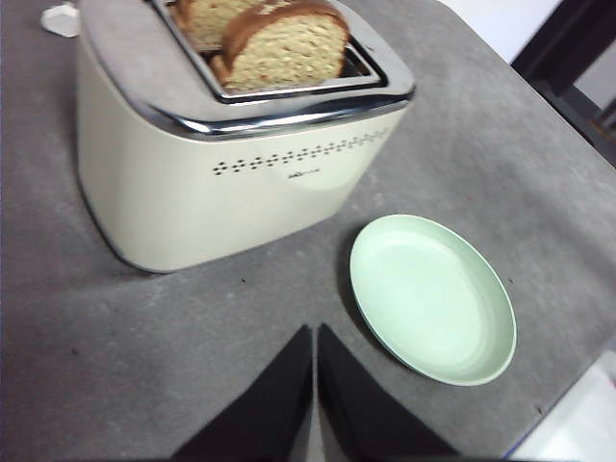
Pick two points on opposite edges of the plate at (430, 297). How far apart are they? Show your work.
Actual size ≈ 20.1 cm
Edges: (362, 230), (502, 370)
Size in pixels = √((502 - 362)² + (370 - 230)²) = 198 px
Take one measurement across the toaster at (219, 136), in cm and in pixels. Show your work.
Actual size ≈ 25.7 cm
Edges: (78, 136), (388, 136)
Size in pixels = 388 - 78 = 310 px
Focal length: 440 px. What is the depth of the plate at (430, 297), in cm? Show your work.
Distance = focal length · actual size / size in pixels = 440 · 20.1 / 198 = 44.7 cm
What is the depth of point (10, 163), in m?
0.40
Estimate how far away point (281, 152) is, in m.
0.31
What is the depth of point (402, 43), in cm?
87.2
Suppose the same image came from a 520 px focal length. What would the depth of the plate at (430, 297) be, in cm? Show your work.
Distance = focal length · actual size / size in pixels = 520 · 20.1 / 198 = 52.8 cm
